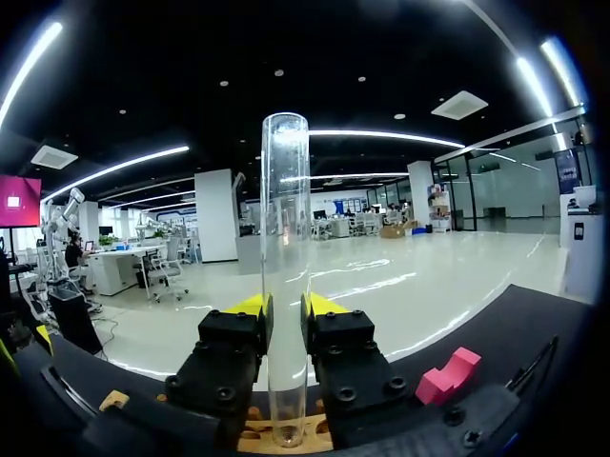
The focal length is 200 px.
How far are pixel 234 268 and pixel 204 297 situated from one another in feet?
5.281

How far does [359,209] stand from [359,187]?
0.693 metres

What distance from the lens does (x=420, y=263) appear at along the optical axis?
291.0 cm

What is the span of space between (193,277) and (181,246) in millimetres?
1355

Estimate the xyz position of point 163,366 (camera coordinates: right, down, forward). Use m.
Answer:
(-0.965, 1.079, 0.973)

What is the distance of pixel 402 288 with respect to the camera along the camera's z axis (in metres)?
2.142

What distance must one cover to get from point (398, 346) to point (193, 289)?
2916 mm

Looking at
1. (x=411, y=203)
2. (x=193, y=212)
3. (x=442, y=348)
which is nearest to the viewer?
(x=442, y=348)

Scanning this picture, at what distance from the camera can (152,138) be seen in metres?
2.760

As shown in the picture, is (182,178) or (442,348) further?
(182,178)

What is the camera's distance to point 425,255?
10.663ft

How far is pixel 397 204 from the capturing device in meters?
5.909

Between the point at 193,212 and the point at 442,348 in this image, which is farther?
the point at 193,212

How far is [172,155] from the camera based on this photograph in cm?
373.7

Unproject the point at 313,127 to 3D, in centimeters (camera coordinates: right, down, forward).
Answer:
(38.2, -179.1, 349.5)

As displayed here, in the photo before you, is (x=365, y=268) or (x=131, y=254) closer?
(x=131, y=254)

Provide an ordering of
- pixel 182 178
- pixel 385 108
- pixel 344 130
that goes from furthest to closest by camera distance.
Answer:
pixel 182 178 → pixel 344 130 → pixel 385 108

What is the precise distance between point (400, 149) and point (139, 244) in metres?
6.970

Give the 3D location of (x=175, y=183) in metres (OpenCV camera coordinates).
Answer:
(-3.451, -1.144, 5.166)

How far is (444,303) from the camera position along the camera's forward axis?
4.936 feet

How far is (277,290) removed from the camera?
8.8 centimetres

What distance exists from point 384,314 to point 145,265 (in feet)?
11.223

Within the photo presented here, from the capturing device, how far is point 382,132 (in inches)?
142.23
